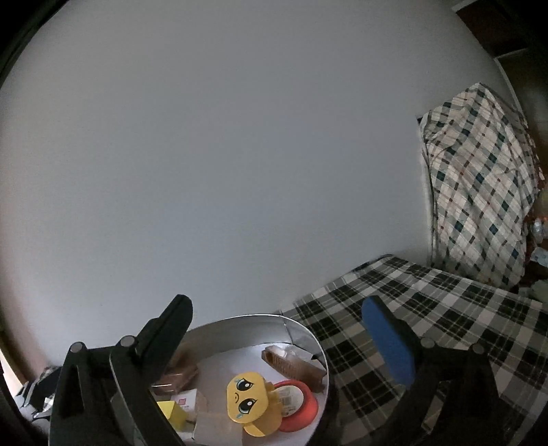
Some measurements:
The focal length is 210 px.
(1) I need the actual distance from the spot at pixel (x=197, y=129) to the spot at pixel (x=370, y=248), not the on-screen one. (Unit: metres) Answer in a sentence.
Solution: My estimate is 0.408 m.
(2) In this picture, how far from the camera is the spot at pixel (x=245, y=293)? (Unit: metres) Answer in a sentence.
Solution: It's roughly 0.367 m from the lens.
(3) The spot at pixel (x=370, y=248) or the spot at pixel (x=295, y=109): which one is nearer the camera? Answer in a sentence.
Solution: That's the spot at pixel (x=295, y=109).
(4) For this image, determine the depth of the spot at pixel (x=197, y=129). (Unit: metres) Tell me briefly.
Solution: Maybe 0.312 m.
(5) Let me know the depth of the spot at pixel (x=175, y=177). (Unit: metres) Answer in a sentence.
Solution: I'd say 0.317 m.
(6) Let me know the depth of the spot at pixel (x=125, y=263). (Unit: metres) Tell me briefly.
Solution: 0.313 m or so.
